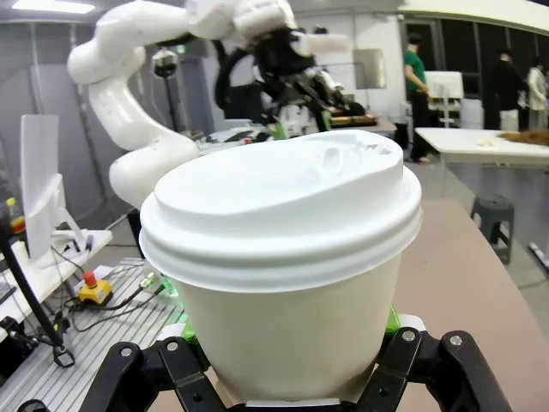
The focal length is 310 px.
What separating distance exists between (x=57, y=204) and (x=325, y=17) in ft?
19.995

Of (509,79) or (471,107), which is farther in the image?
(471,107)

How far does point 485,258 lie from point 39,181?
114.4 centimetres

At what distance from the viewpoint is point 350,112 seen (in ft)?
7.538

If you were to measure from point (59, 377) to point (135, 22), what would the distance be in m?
0.796

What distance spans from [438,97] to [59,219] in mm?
5119

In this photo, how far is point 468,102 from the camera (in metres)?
3.814

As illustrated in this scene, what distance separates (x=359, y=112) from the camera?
7.426 feet

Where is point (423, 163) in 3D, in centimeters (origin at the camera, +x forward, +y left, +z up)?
(416.3, -216.2, 71.3)

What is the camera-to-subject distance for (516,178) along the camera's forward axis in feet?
10.533

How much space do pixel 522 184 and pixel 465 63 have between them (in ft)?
10.318

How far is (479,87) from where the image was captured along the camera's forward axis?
4.810 m

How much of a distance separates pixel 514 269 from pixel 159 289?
2.211 m

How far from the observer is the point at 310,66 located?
42.6 centimetres

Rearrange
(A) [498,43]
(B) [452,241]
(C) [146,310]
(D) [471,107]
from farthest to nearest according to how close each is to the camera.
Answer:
(A) [498,43]
(D) [471,107]
(C) [146,310]
(B) [452,241]

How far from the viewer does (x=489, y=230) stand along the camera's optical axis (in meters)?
1.868

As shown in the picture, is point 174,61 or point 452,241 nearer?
point 452,241

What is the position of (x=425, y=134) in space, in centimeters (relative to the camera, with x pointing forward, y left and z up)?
(170.1, -90.9, 47.3)

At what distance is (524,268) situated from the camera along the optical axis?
1691mm

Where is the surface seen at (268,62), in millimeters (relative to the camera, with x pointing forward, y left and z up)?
(411, 9, 214)

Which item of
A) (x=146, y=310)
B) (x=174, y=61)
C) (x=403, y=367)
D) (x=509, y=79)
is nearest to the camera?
(x=403, y=367)

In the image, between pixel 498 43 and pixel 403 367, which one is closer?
pixel 403 367

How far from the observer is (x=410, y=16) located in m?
4.761
